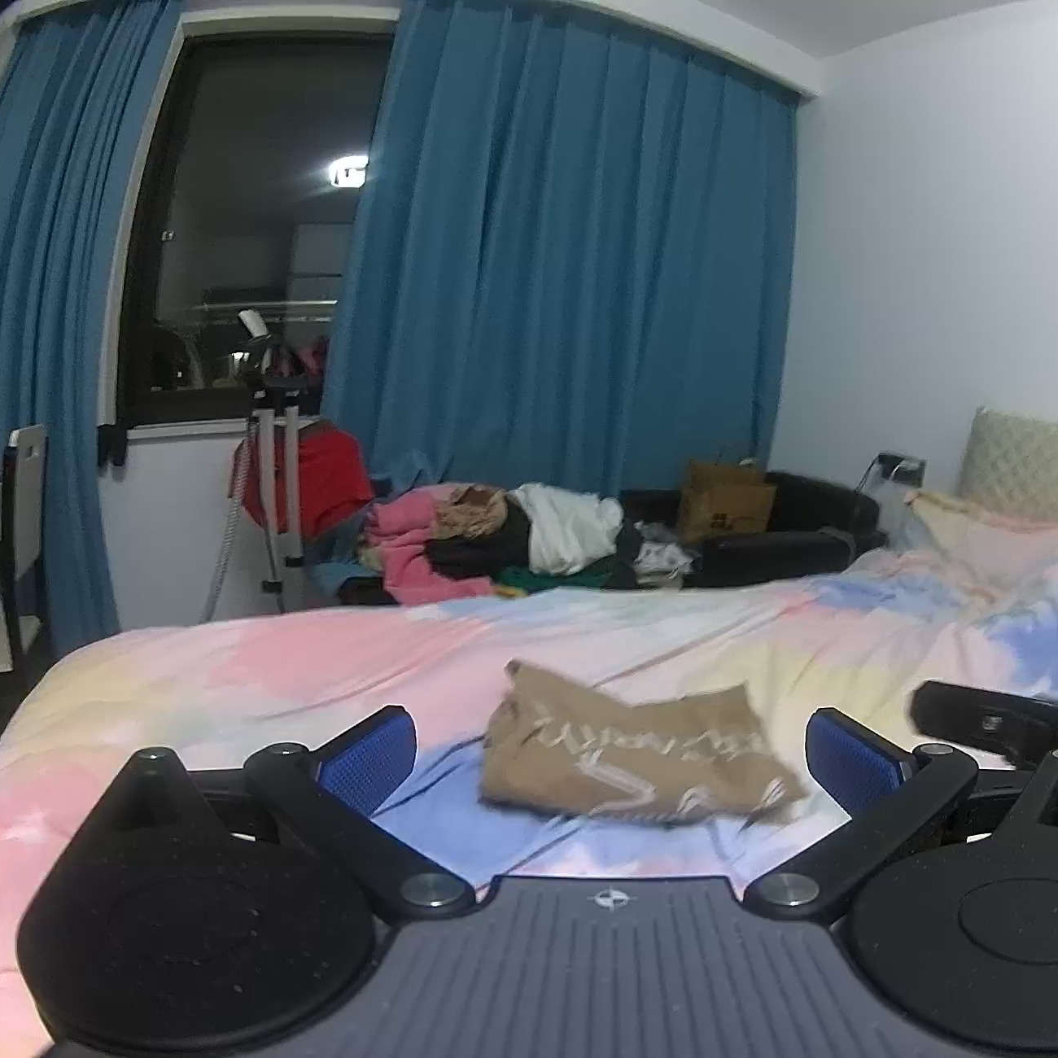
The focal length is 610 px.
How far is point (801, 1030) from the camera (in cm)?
4.1
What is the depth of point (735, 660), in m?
0.839
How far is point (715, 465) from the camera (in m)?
2.042
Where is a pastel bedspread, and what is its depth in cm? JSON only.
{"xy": [225, 692], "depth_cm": 58.5}
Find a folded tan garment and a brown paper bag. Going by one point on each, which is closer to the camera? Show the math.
Folded tan garment: at (640, 754), depth ≈ 55.2 cm
Brown paper bag: at (725, 505), depth ≈ 197.2 cm
Comparison: 55.2 < 197.2
Closer to the camera: folded tan garment
